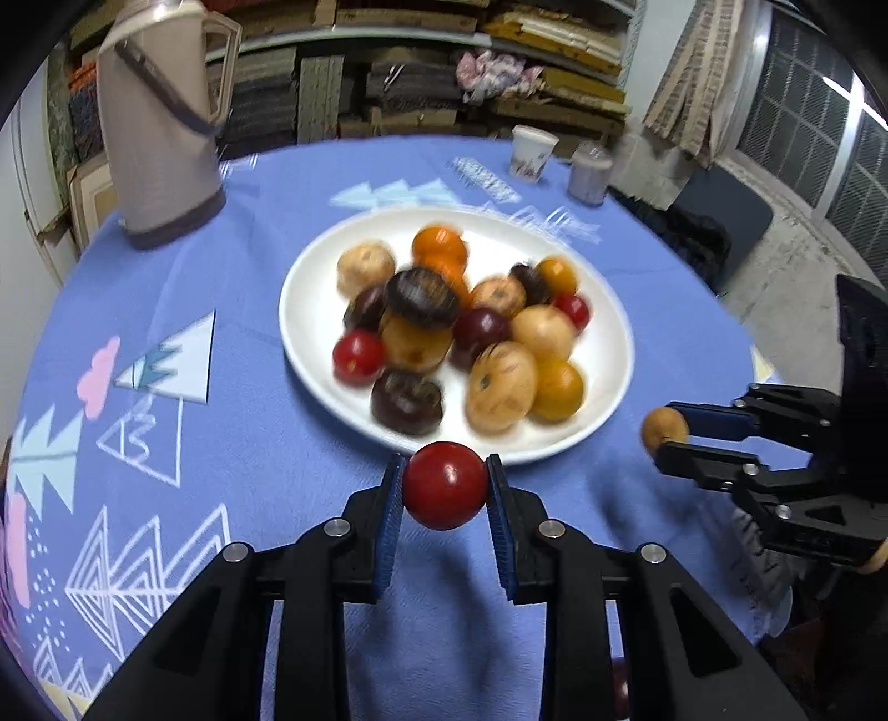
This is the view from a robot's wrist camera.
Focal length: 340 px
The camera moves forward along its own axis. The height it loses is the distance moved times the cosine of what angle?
Approx. 39 deg
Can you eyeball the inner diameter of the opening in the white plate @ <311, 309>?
Approx. 23.8 centimetres
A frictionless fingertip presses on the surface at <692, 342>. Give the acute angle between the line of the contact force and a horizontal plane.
Approx. 90 deg
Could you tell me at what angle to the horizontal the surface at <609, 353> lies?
Approx. 51 deg
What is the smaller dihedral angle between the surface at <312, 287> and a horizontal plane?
Approx. 48 deg
